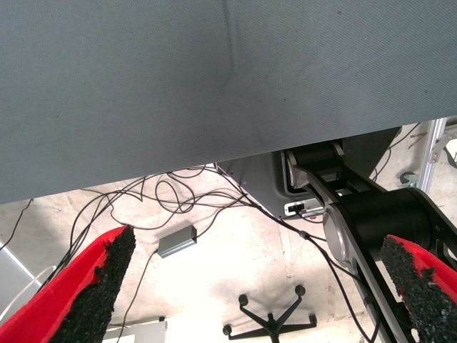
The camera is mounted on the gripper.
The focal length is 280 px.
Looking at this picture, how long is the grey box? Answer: About 0.22m
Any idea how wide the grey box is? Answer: About 0.09m
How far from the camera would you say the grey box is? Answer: About 1.42m
